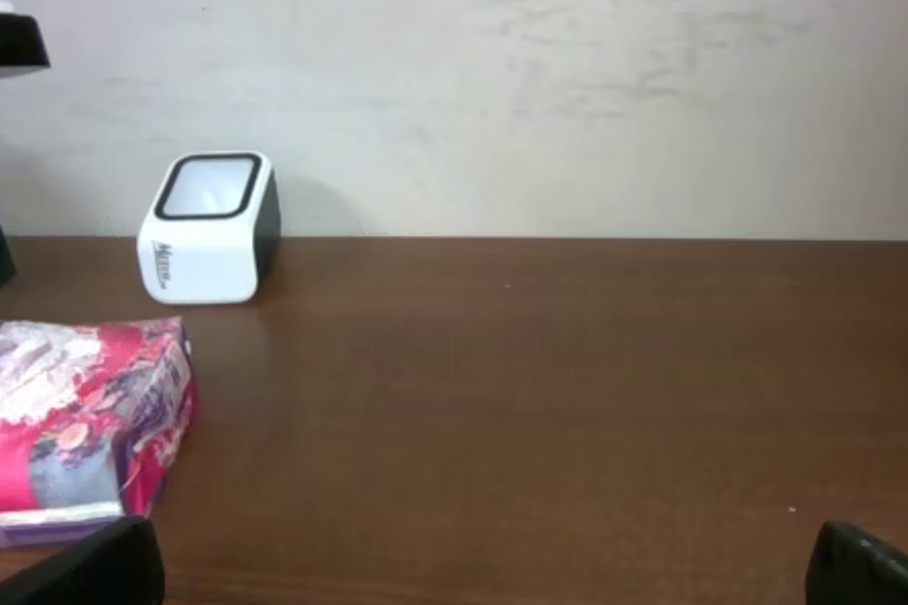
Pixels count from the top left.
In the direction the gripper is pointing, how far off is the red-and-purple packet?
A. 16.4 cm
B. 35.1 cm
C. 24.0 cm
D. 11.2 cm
A

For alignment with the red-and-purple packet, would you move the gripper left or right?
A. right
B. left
B

